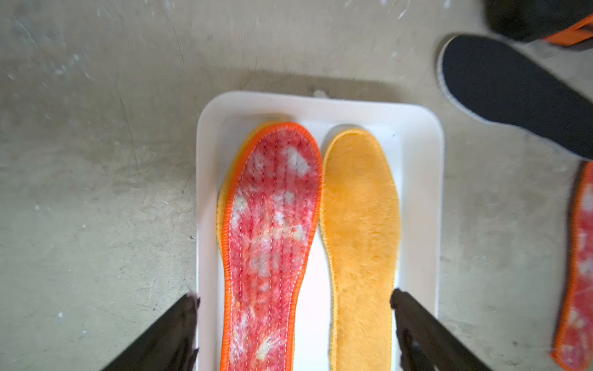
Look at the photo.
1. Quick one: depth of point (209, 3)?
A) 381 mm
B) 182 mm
B
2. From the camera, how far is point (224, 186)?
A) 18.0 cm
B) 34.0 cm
A
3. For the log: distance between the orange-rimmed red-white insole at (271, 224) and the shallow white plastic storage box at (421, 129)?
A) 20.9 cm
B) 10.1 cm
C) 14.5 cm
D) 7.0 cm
C
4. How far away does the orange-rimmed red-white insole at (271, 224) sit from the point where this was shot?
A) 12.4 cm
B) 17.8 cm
B
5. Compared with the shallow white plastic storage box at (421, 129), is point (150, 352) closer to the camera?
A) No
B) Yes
B
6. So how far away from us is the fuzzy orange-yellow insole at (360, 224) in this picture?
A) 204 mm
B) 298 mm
A
